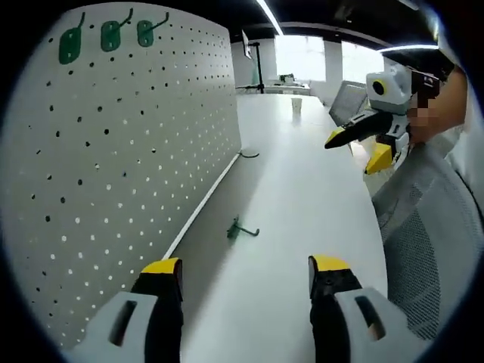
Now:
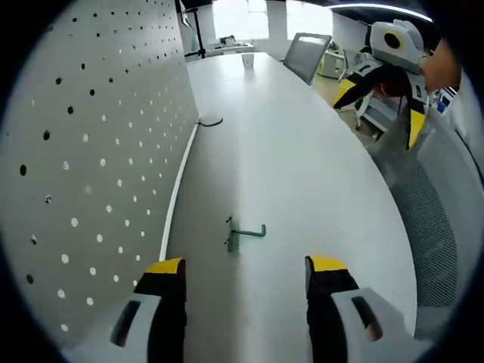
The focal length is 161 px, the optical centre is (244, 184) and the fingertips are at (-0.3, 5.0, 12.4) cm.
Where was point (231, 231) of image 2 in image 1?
[234, 225]
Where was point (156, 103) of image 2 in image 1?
[201, 124]
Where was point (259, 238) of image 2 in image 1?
[253, 236]
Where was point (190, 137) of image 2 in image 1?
[229, 163]
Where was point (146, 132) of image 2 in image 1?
[188, 143]
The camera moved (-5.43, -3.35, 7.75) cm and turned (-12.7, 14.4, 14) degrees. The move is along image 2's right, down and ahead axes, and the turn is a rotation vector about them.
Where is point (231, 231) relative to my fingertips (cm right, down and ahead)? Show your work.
Same point in image 1: (234, 225)
Lens distortion: small
Corrected for the turn = (234, 225) rotated by (12.7, -14.4, -14) degrees = (199, 196)
Shift in y = 196 - 231 = -35 px
Pixels from centre = 196 - 184 = 12 px
Depth = (focal length * move down - pixels from centre * move ahead) / shift = (161 * (-3.35) - 12 * 7.75) / (-35) = (-539.35 - 93) / (-35) = -632.35 / (-35) = 18.1 cm
Right of the camera = (x - centre x) * depth / focal length = (231 - 244) * 18.1 / 161 = -1.5 cm
Down from the camera = (y - centre y) * depth / focal length = (231 - 184) * 18.1 / 161 = 5.3 cm
Offset = (right, down, depth) - fingertips = (-1.5, 5.3, 18.1) - (-0.3, 5.0, 12.4) = (-1.2, 0.3, 5.7) cm
Between the fingers? no
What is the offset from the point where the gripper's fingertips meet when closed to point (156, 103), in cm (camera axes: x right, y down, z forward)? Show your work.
Same point in image 1: (201, 124)
Lens distortion: too large to triangulate
Depth by eye ≈ 16.3 cm
Right of the camera ≈ -11.1 cm
Down from the camera ≈ -10.4 cm
Offset = (right, down, depth) - fingertips = (-11.1, -10.4, 16.3) - (-0.3, 5.0, 12.4) = (-10.8, -15.4, 3.9) cm
Between the fingers? no
